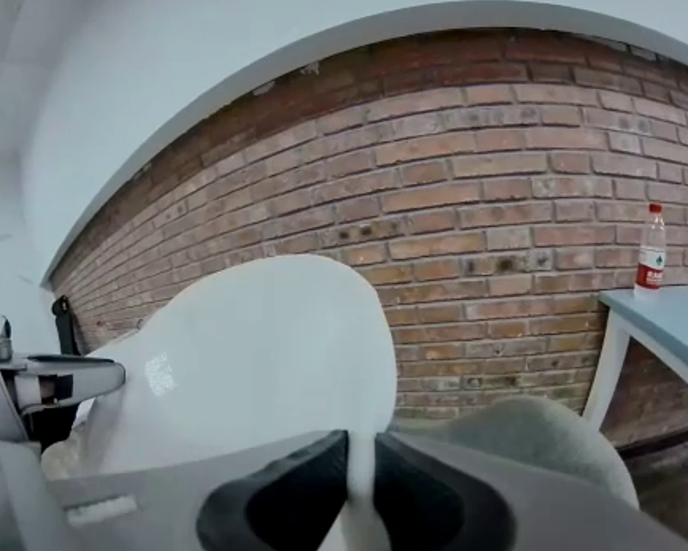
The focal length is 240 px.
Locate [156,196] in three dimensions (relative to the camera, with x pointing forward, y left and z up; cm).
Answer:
(83.8, 75.0, 34.3)

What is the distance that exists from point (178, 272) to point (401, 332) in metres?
0.88

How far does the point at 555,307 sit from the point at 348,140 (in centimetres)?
68.5

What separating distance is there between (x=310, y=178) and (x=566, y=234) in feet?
2.19

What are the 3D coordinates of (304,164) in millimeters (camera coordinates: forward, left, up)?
(636, 107, 302)

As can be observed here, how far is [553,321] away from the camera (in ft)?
1.66

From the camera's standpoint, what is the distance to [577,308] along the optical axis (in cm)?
47.9

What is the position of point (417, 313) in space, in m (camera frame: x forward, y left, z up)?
(0.626, -0.198, -0.100)

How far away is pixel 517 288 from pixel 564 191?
0.27m

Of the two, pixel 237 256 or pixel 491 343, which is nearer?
pixel 491 343

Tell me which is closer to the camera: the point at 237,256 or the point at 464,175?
the point at 464,175

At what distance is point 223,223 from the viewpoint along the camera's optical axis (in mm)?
760

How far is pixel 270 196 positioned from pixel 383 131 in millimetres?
353

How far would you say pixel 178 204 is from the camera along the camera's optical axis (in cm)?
80.8

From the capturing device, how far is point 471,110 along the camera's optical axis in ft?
1.59

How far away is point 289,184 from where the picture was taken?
660 mm

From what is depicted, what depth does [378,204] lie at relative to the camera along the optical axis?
60.0cm

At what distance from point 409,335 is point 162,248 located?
101.3 centimetres

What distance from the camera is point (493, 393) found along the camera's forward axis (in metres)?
0.60

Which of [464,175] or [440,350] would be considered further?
[440,350]

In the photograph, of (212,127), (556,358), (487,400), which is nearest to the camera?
(556,358)

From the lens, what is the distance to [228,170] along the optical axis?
71.2 cm

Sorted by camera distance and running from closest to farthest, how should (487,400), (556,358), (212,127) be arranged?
1. (556,358)
2. (487,400)
3. (212,127)
